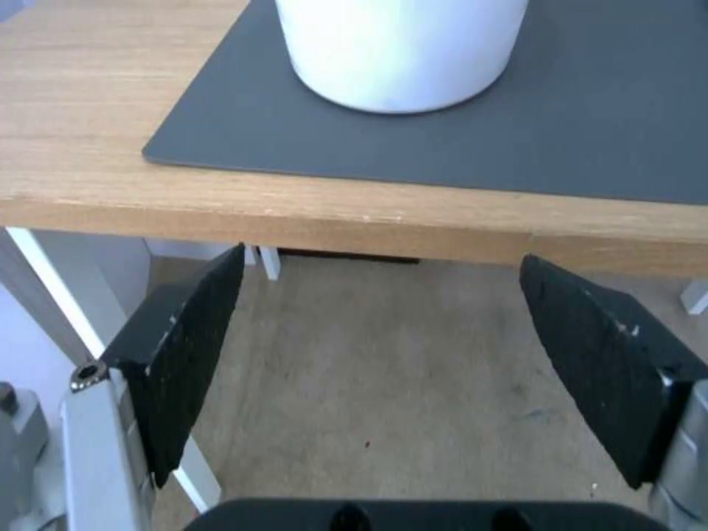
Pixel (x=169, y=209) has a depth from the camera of 22 cm.
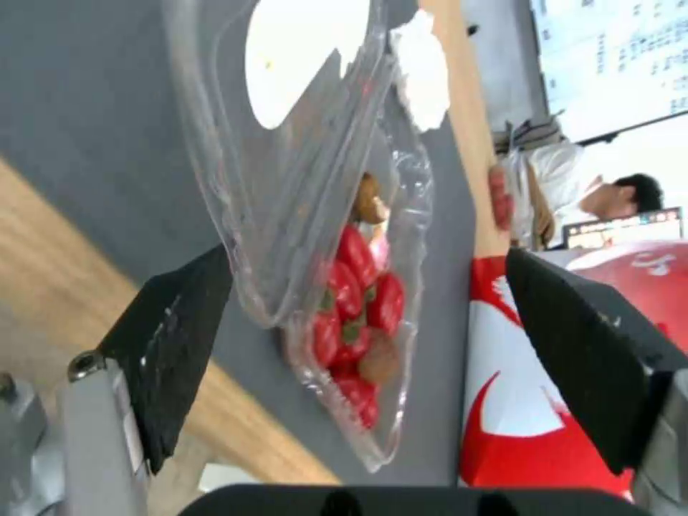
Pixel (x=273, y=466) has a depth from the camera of 17 cm.
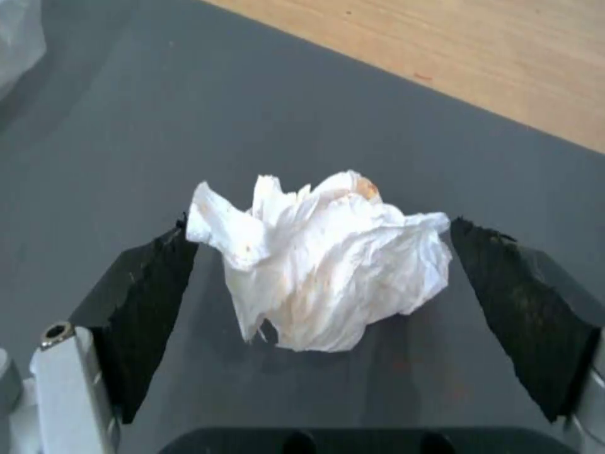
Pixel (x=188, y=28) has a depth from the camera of 18 cm.
